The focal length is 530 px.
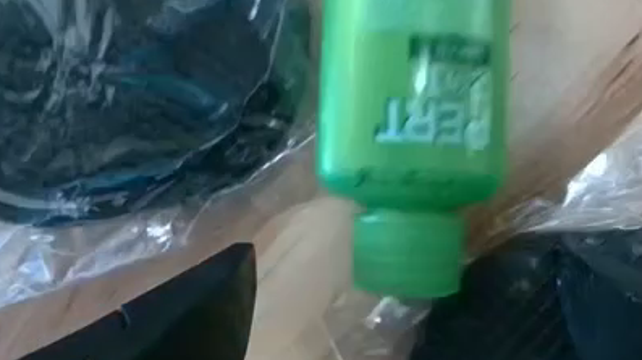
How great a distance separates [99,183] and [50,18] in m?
0.037

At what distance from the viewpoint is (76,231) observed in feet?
0.405

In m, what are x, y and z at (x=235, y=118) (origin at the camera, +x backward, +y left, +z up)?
(-0.116, 0.018, 0.013)

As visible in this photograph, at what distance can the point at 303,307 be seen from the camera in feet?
0.393

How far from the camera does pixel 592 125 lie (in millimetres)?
115

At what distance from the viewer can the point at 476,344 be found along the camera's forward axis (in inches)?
4.32

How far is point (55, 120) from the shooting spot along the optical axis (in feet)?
0.385

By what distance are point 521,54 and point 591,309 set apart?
0.193ft

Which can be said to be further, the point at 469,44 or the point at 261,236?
the point at 261,236

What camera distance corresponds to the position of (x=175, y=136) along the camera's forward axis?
4.59 inches

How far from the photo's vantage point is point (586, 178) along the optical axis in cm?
11.4

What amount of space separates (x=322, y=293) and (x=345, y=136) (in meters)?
0.041

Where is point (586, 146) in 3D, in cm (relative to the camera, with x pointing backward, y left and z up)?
(-11.5, -6.0, 0.8)

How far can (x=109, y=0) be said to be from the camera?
0.116 metres

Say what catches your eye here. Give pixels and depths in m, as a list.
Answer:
- green travel bottle (414, 68): 0.093 m

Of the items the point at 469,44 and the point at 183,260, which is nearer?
the point at 469,44

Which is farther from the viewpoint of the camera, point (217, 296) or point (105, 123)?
point (105, 123)

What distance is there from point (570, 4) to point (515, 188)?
0.145 feet
